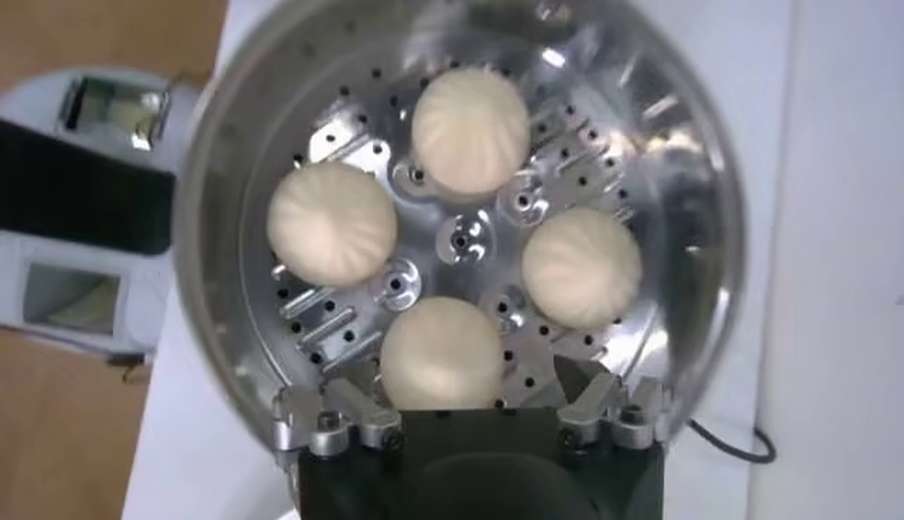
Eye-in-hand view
- How wide is the baozi at (471, 130) from the gripper's point of view?
A: 5.6 inches
B: 2.8 inches
- B
- how far away is the steamer at (226, 184) from the camera in this shot
A: 41.5 inches
B: 10.4 inches
C: 20.7 inches
- B
